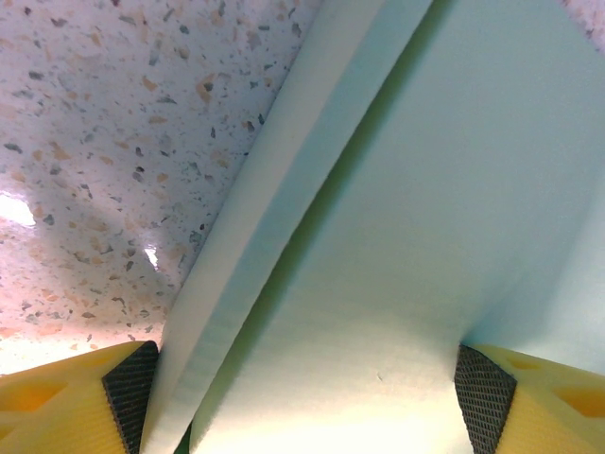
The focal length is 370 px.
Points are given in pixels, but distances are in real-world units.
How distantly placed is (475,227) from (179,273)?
78 mm

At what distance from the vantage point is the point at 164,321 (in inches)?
4.13

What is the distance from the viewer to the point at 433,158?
0.077 meters

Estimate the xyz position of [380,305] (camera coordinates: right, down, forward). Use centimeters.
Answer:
(1.8, 1.8, 8.6)

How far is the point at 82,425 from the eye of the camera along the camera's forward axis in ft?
0.210

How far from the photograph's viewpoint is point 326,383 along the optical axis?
91 mm

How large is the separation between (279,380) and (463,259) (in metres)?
0.053

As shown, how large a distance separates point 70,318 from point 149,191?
0.137 ft

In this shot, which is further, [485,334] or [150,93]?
[485,334]

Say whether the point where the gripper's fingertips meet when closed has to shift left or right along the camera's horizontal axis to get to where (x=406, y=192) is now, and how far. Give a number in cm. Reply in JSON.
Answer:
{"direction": "right", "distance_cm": 2.0}

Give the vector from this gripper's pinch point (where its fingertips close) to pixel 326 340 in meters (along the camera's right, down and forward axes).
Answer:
(0.004, -0.008, -0.008)

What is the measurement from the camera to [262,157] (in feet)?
0.258

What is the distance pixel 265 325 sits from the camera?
0.251ft

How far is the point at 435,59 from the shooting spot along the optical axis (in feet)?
0.221

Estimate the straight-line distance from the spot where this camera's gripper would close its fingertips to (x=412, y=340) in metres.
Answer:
0.028

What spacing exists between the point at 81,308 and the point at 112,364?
0.094 feet

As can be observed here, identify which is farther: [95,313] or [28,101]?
[95,313]

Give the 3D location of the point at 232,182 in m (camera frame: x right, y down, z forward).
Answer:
(-0.018, -0.011, 0.093)

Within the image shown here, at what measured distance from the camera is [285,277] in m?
0.074

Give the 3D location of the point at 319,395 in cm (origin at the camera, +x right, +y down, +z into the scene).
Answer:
(0.4, 4.2, 9.2)

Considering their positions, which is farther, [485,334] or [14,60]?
[485,334]

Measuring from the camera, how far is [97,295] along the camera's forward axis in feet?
0.314

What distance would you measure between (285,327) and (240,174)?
0.038 metres

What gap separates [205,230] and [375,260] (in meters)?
0.045
